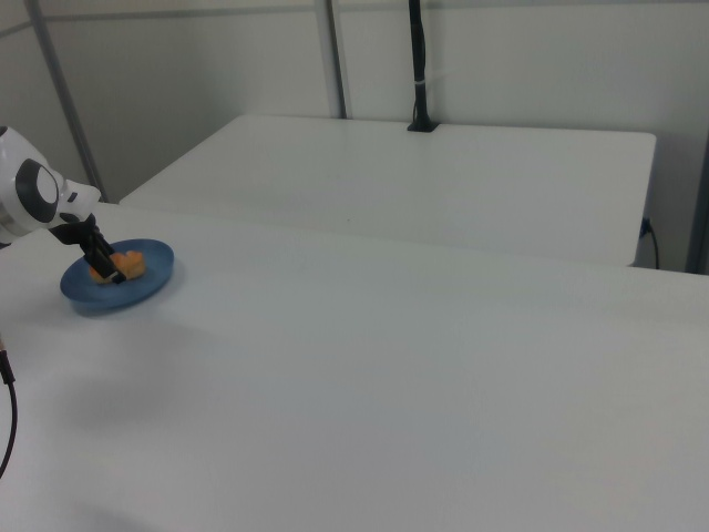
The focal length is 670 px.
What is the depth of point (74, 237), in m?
1.200
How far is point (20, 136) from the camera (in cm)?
108.4
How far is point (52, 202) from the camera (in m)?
1.060
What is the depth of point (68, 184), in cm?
116.3
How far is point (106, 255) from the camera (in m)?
1.247
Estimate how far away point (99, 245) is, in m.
1.248
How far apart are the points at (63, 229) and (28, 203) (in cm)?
16.5
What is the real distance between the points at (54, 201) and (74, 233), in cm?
13.5
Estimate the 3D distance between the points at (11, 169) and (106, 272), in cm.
26.5
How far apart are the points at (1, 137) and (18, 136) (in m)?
0.032
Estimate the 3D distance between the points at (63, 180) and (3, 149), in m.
0.127
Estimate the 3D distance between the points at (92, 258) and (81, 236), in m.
0.044
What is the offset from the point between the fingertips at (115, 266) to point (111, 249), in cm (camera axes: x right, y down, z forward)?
-1.8, -3.3, 2.4
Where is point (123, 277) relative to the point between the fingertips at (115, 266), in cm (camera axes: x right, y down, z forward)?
2.8, 2.1, -3.6
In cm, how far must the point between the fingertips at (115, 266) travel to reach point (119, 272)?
5.4
